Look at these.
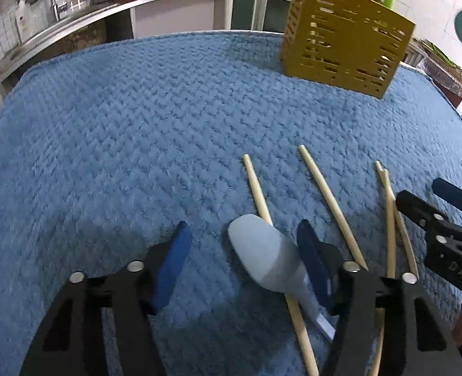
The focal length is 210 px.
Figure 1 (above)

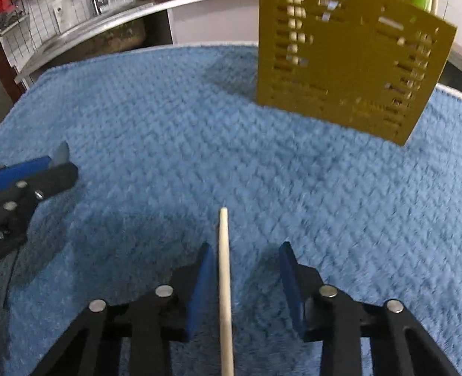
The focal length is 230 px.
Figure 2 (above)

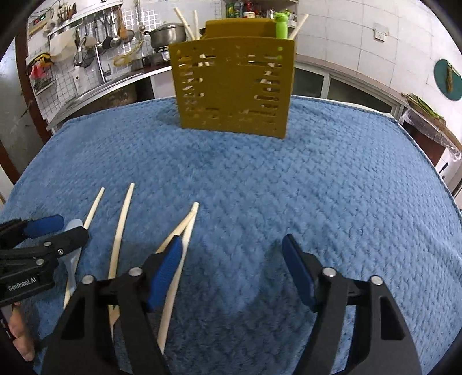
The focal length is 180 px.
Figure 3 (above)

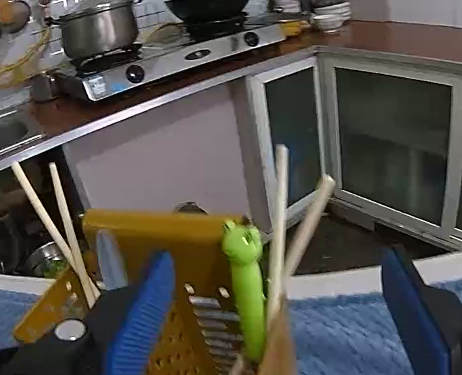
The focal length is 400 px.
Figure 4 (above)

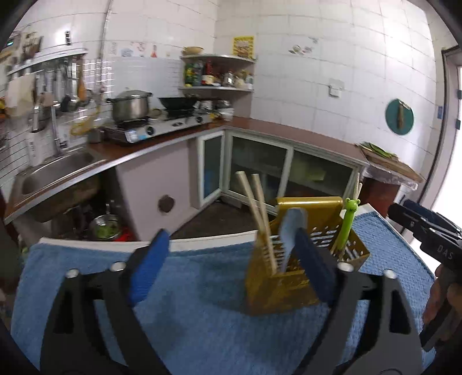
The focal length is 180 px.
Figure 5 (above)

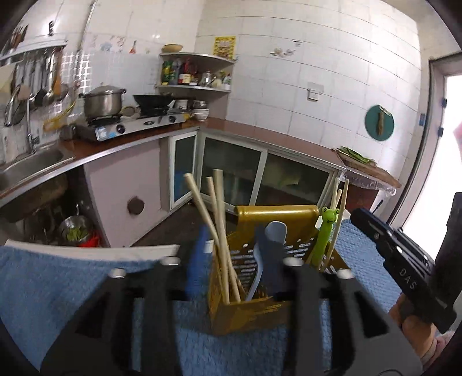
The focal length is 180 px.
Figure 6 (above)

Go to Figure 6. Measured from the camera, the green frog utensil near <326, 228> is 18.7 cm away.
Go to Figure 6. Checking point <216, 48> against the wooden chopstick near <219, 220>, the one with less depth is the wooden chopstick near <219, 220>.
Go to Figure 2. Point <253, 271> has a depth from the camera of 12.4 cm.
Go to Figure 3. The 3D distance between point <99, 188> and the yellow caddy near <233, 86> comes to 20.6 cm.
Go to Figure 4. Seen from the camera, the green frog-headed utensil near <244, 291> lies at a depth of 19.6 cm.
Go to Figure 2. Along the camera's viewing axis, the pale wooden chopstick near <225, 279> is 12.0 cm out.
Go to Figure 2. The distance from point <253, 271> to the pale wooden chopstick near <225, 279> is 1.7 cm.
